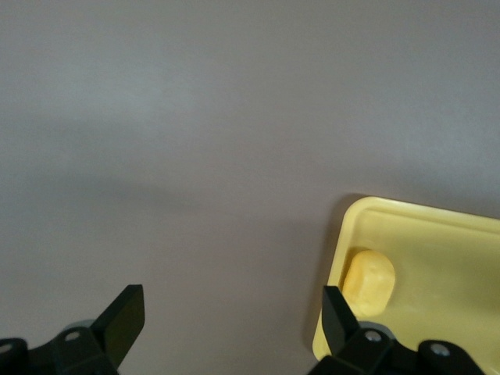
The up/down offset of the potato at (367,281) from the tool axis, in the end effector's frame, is 7.6 cm down.
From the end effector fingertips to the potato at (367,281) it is 28.4 cm.
